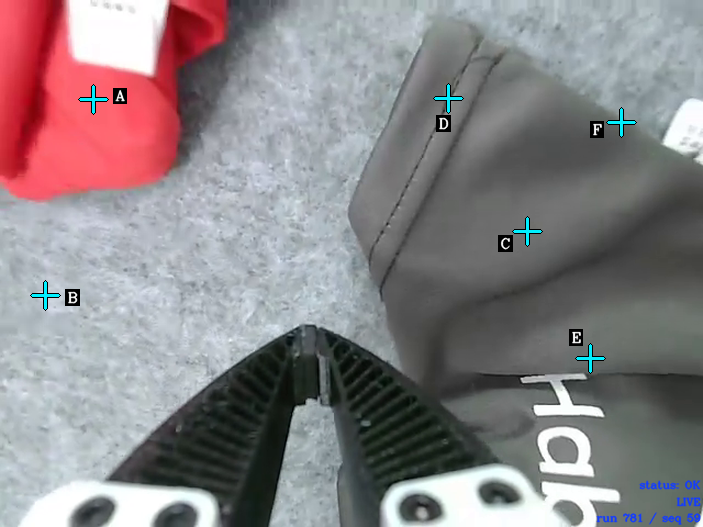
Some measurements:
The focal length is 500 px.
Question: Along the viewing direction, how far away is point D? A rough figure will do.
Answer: roughly 13 centimeters

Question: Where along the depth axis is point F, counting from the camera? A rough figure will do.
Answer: roughly 13 centimeters

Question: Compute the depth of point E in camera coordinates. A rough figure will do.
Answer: roughly 14 centimeters

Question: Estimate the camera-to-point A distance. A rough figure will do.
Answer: roughly 12 centimeters

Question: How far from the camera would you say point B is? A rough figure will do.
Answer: roughly 15 centimeters

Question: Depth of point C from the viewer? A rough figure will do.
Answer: roughly 14 centimeters

